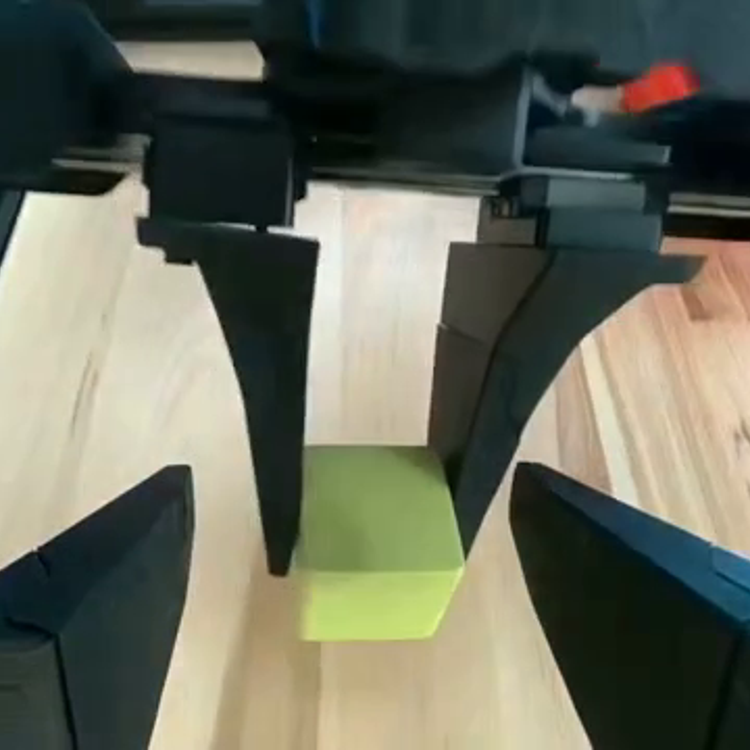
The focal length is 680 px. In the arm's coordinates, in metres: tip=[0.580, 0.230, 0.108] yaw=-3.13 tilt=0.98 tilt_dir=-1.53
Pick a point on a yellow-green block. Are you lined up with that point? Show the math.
Yellow-green block: pixel (378, 561)
Spot straight below the gripper: (360, 546)
Error right in the image ≈ 0.003 m
Error up in the image ≈ -0.003 m
Image right, in the arm's axes = (cos(yaw), sin(yaw)) = (cos(-3.13), sin(-3.13)) = (-1.000, -0.012)
Image up, in the arm's axes = (-sin(yaw), cos(yaw)) = (0.012, -1.000)
Move = error right × image right + error up × image up = 0.003 × (-1.000, -0.012) + (-0.003) × (0.012, -1.000) = (-0.003, 0.003) m
New position = tip + move = (0.580, 0.230) + (-0.003, 0.003) = (0.577, 0.233) m
Distance to move = √((-0.003)² + 0.003²) = 0.004 m
Lined up (within 0.02 m)? 0.004 < 0.02, so yes
